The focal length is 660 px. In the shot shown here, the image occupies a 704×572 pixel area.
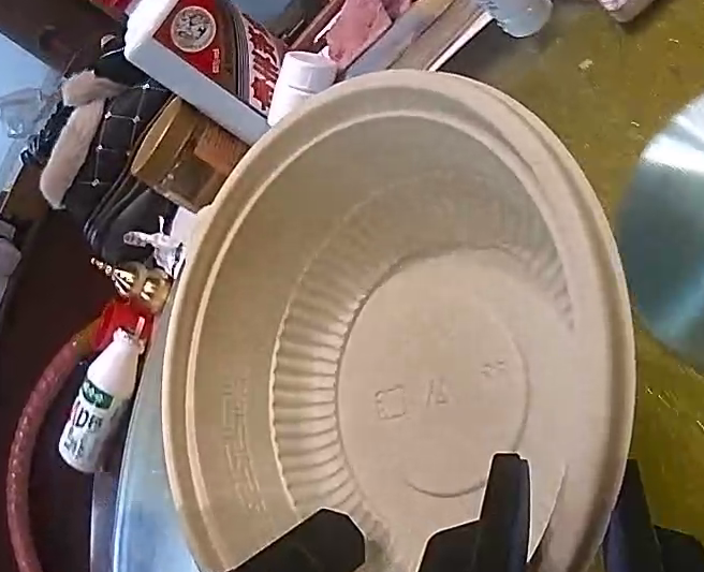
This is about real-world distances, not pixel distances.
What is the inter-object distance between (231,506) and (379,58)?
11.82 inches

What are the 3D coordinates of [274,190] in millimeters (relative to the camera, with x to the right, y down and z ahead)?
(-24, -28, 193)

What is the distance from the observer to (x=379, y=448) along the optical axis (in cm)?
18.4

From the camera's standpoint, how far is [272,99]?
1.499 feet

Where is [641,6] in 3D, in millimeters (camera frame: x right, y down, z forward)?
(122, -128, 257)

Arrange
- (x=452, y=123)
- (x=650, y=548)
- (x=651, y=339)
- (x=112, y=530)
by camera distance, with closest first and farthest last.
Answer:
1. (x=650, y=548)
2. (x=452, y=123)
3. (x=651, y=339)
4. (x=112, y=530)

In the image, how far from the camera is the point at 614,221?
0.733ft

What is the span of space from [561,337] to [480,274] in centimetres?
3.2

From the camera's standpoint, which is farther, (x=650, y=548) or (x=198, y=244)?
(x=198, y=244)

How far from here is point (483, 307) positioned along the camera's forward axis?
16.6 cm

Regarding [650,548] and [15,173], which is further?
[15,173]

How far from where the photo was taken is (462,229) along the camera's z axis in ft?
0.565

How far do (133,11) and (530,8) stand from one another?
0.281 metres

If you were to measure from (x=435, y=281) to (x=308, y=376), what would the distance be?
5.2cm

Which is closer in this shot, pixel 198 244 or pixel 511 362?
pixel 511 362

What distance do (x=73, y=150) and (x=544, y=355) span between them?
24.70 inches

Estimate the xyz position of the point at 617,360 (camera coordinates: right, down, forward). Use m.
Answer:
(0.042, 0.012, 0.098)

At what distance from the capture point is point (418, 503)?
0.559 feet

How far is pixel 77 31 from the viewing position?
1.502 metres

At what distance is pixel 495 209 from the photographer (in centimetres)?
16.0

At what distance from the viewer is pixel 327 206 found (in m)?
0.193

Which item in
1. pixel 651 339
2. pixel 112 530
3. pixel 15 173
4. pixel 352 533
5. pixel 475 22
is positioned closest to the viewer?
pixel 352 533

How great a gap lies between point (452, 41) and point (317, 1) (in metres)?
0.357
